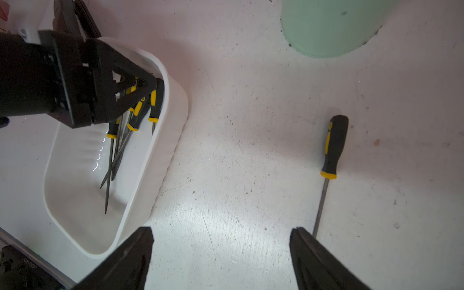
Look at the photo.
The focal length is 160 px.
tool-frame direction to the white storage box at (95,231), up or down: down
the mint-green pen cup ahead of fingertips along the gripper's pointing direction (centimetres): 11.1
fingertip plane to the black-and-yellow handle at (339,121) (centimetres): 9.5
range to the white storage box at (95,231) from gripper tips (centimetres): 23.6
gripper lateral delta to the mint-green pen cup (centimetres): 8.9 right
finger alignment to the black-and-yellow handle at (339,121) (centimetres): 11.4 right, 3.4 up
